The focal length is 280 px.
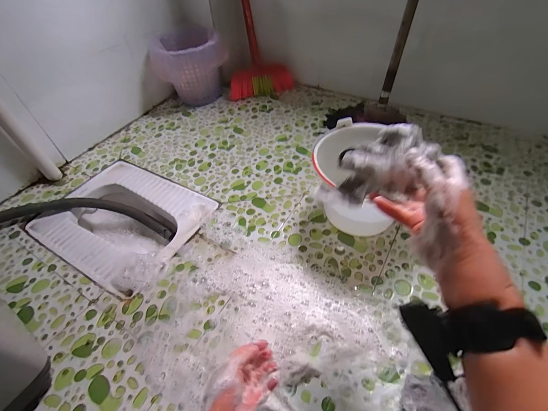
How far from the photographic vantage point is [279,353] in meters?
0.596

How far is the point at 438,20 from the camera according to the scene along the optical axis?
1.147m

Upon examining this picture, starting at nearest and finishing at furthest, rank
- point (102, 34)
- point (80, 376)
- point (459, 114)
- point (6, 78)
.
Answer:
1. point (80, 376)
2. point (6, 78)
3. point (102, 34)
4. point (459, 114)

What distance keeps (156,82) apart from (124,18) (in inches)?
10.01

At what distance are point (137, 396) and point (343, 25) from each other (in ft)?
4.908

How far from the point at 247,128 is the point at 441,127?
771 millimetres

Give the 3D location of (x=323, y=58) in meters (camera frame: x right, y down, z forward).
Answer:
(0.234, -0.696, 1.319)

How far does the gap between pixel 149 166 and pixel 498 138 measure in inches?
51.09

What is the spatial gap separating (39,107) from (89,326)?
800 millimetres

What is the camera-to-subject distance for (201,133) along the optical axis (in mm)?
1176

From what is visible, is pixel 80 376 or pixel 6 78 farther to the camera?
pixel 6 78

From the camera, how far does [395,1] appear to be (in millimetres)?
1177

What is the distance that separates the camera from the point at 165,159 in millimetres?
1087

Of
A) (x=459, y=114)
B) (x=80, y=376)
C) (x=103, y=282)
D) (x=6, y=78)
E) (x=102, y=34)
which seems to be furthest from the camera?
(x=459, y=114)

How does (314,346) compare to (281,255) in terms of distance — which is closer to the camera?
(314,346)

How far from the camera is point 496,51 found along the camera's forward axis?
109.4 cm

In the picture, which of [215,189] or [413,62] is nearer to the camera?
[215,189]

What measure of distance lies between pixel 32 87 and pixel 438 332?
4.261 ft

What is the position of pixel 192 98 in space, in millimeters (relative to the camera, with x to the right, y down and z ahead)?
(-379, -498, 1292)

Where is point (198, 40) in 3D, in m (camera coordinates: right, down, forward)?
(-0.348, -0.761, 1.283)

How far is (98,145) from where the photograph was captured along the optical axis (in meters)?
1.162

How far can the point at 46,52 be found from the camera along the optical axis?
0.971 metres

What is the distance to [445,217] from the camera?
27.2 centimetres
